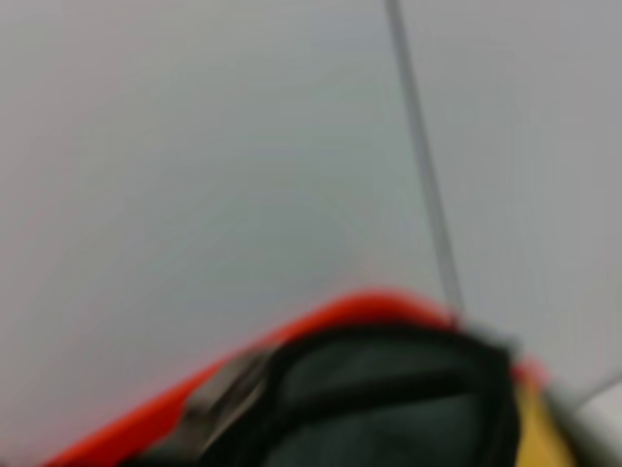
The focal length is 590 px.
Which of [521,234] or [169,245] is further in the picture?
[521,234]

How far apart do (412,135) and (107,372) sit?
9.57 inches

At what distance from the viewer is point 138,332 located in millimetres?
358

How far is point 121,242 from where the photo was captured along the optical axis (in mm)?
337

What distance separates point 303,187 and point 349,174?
0.033 m

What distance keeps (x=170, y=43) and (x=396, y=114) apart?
148 mm

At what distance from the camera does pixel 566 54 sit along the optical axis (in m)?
0.421

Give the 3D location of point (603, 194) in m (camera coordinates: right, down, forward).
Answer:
(0.237, -0.033, 0.474)

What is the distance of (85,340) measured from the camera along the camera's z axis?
34.6 centimetres

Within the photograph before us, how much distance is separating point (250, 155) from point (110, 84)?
86 mm

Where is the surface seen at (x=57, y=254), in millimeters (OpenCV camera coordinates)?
(-134, 10, 325)

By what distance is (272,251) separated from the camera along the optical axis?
37.8 centimetres

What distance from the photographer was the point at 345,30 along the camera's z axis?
0.352 meters

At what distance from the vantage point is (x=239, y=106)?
0.340 m

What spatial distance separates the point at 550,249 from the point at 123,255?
0.325 m

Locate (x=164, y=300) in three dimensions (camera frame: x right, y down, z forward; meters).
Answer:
(-0.084, 0.039, 0.358)

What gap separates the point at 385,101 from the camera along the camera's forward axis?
1.236 ft

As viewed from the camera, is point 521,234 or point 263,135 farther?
point 521,234

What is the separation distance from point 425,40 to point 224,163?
14.9 cm

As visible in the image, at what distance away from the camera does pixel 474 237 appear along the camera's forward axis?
17.31 inches

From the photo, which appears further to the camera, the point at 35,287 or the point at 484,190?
the point at 484,190
